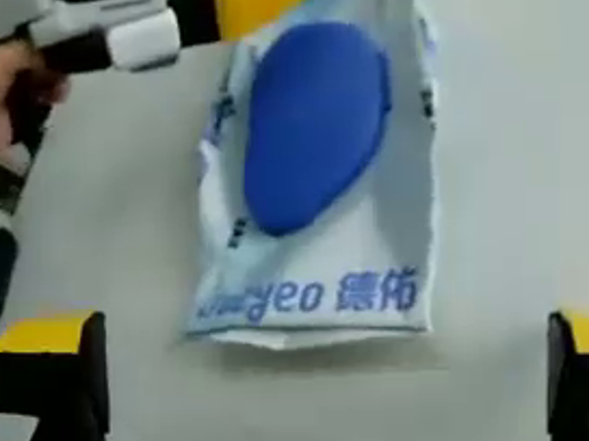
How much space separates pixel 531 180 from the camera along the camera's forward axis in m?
0.14

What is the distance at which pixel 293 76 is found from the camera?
209 millimetres

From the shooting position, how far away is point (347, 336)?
140 millimetres

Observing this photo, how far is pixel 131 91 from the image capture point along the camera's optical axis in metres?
0.35

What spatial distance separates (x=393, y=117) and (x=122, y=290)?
179mm

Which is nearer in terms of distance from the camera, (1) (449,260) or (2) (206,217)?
(1) (449,260)

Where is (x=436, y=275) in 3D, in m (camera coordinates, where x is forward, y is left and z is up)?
(0.148, -0.047, -0.020)

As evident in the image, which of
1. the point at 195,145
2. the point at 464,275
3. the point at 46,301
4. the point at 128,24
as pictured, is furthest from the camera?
the point at 46,301

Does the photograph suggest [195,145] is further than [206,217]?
Yes

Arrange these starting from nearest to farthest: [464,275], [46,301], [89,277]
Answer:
[464,275], [89,277], [46,301]

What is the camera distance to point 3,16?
15.4cm

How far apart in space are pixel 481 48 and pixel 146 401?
0.22 m

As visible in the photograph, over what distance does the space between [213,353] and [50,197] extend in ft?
0.86

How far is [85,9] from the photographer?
0.18m

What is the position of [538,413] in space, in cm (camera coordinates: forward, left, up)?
(11.2, -6.8, -6.0)

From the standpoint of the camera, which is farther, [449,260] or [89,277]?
[89,277]

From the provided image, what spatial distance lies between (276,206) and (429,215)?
7.0 centimetres

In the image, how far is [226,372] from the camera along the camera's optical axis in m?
0.19

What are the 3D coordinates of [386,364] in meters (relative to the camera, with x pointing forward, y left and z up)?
(0.148, -0.030, -0.049)

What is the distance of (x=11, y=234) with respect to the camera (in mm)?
384

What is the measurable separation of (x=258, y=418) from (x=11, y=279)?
31.4 centimetres

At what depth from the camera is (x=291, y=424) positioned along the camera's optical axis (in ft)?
0.53

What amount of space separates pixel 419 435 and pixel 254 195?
0.12m
